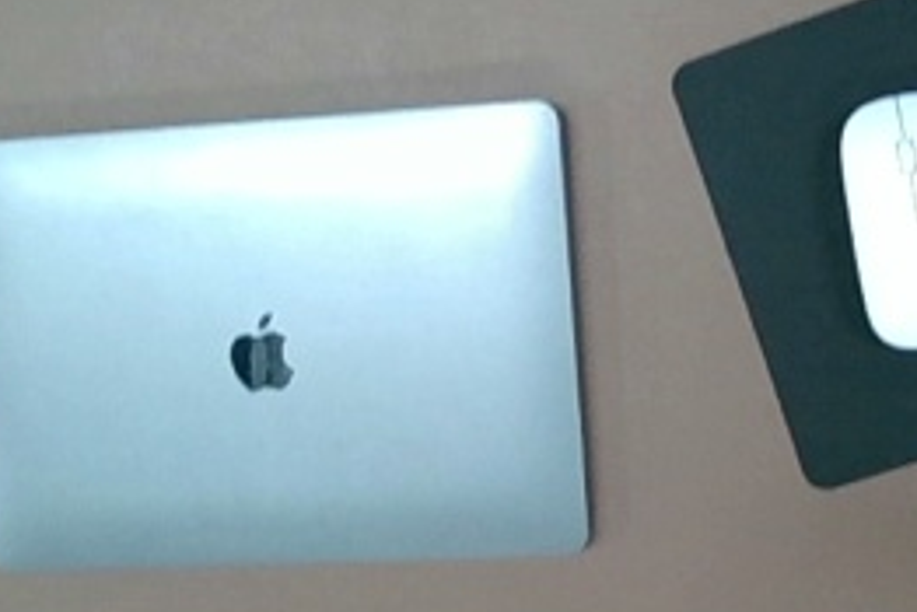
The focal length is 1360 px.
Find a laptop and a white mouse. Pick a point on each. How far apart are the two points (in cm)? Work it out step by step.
Laptop: at (257, 340), depth ≈ 64.4 cm
White mouse: at (901, 148), depth ≈ 58.3 cm
Gap in the image plane ≈ 30.5 cm
Depth gap = 64.4 - 58.3 = 6.1 cm
Straight-line distance = √(gap in the image plane² + depth gap²) = √(30.5² + 6.1²) = 31.1 cm
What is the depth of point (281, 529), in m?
0.657
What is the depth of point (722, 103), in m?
0.619
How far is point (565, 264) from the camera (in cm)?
62.5
